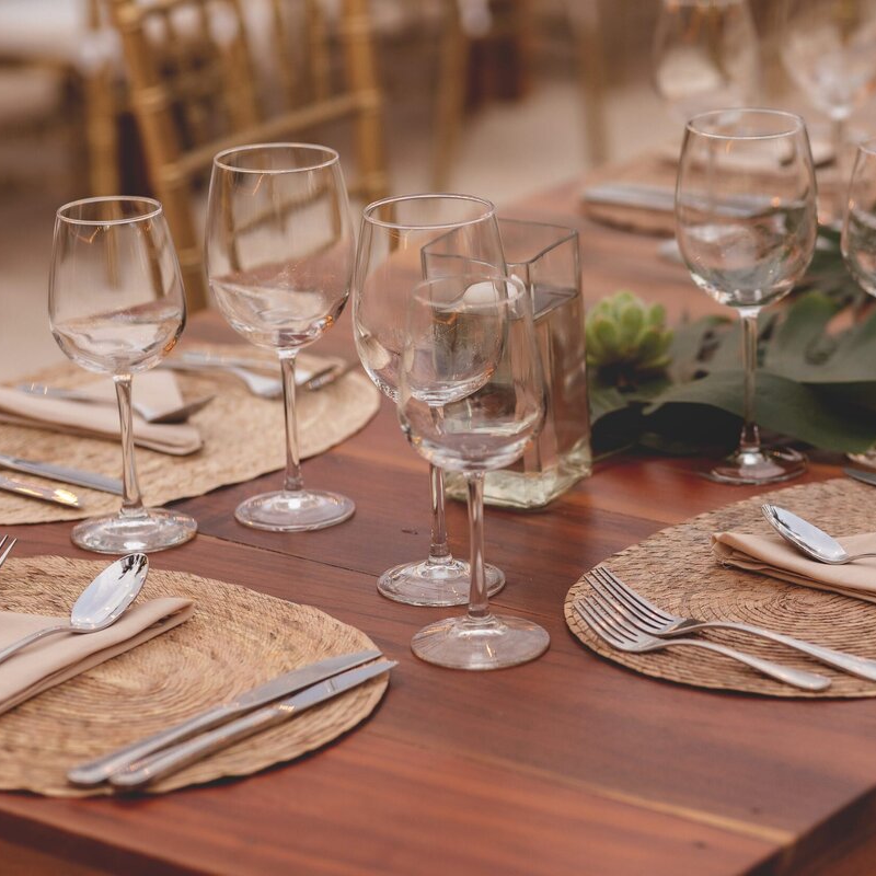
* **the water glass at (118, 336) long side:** 0.20 m
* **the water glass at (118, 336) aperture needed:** 0.07 m
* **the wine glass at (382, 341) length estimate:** 0.23 m
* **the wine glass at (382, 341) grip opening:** 0.09 m
